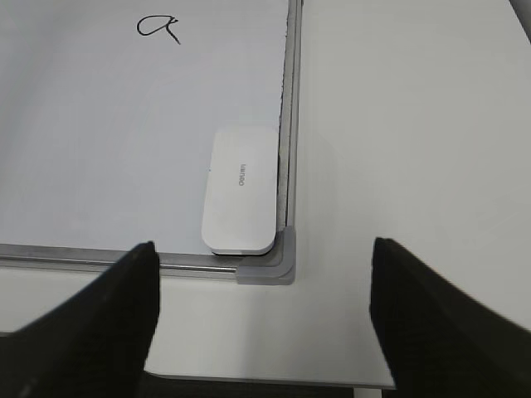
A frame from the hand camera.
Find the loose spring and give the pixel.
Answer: Can't see any loose spring
